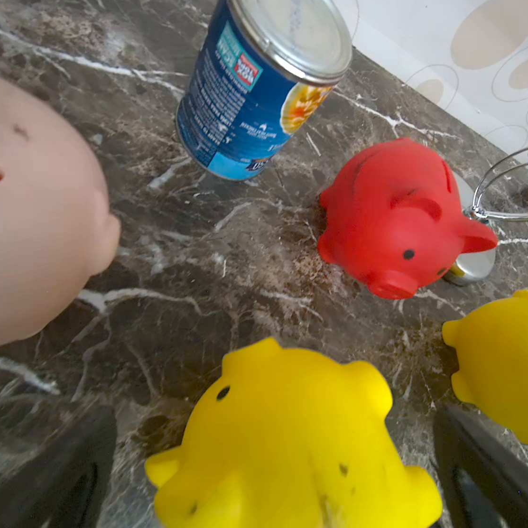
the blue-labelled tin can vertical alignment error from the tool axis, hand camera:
Up 0.093 meters
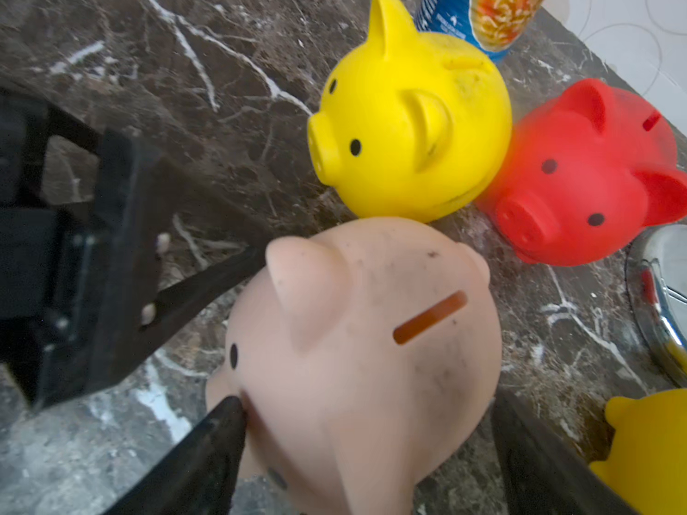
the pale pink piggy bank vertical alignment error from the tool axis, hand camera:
Up 0.019 meters
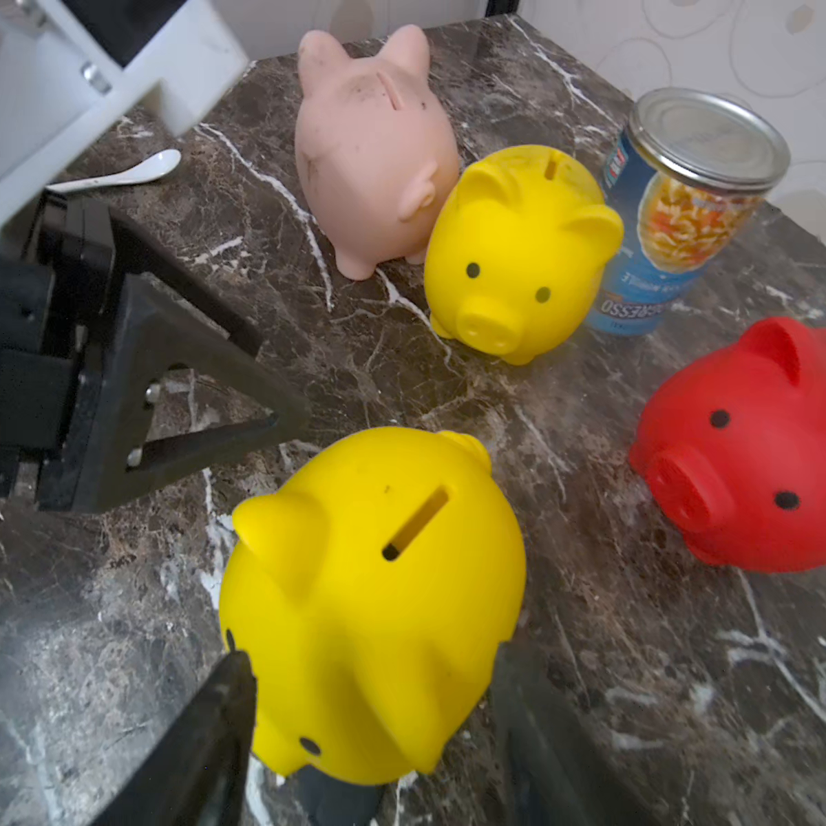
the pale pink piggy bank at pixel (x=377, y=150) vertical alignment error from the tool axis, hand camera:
Up 0.094 meters
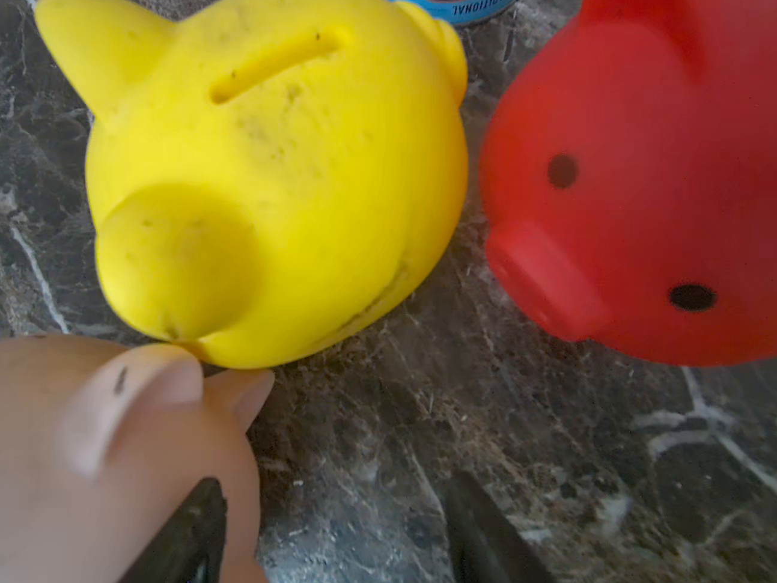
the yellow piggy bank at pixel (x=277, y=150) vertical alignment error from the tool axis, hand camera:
Up 0.071 meters
